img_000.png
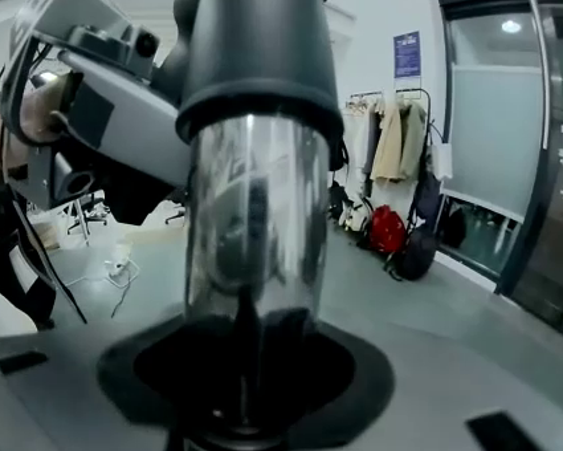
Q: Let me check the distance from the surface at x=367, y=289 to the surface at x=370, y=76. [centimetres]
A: About 222 centimetres
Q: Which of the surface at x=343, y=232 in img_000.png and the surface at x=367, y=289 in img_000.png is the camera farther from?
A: The surface at x=343, y=232 in img_000.png
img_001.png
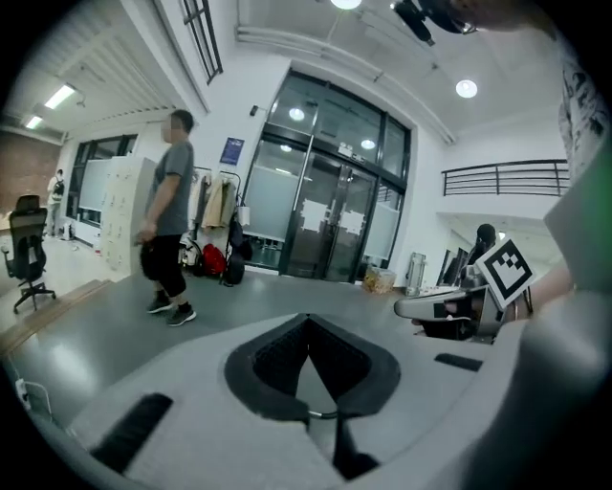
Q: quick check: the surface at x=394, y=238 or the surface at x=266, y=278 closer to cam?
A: The surface at x=266, y=278
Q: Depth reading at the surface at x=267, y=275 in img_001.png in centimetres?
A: About 262 centimetres
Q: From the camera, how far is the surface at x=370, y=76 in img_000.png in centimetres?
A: About 188 centimetres
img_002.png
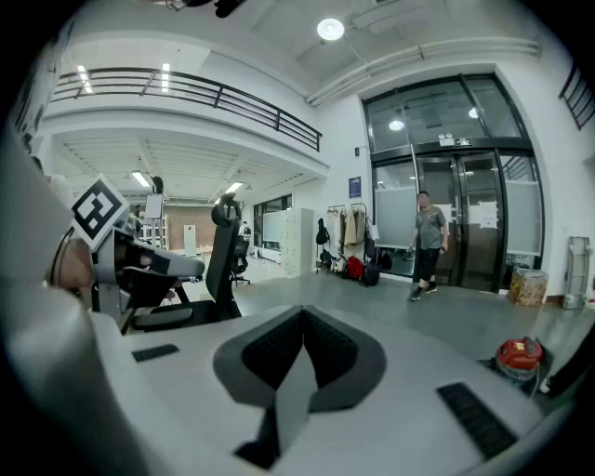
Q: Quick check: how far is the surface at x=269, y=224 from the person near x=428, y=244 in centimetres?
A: About 574 centimetres
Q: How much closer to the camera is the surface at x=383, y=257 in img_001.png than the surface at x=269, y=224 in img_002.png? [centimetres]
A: 278 centimetres
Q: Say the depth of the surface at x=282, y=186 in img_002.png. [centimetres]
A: About 482 centimetres
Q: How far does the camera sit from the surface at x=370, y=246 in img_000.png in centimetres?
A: About 196 centimetres
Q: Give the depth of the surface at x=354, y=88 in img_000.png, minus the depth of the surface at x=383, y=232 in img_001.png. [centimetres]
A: -125 centimetres
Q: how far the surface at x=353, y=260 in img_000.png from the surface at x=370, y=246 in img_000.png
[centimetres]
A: About 23 centimetres
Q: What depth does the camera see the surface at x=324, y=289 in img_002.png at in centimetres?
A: About 236 centimetres
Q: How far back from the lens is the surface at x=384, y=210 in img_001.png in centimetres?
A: About 329 centimetres
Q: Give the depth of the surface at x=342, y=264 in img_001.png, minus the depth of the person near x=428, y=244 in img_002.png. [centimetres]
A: 142 centimetres
